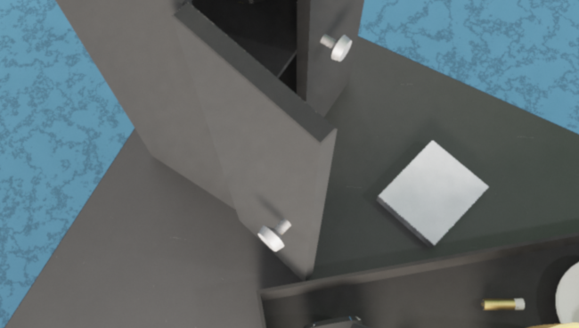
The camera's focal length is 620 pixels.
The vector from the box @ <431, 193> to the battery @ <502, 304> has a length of 166 mm.
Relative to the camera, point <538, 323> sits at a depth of 810 mm.
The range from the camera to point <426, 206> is 842 mm.
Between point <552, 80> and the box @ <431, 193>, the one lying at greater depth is point <552, 80>.
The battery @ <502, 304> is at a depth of 804 mm.
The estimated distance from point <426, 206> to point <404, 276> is 98 mm.
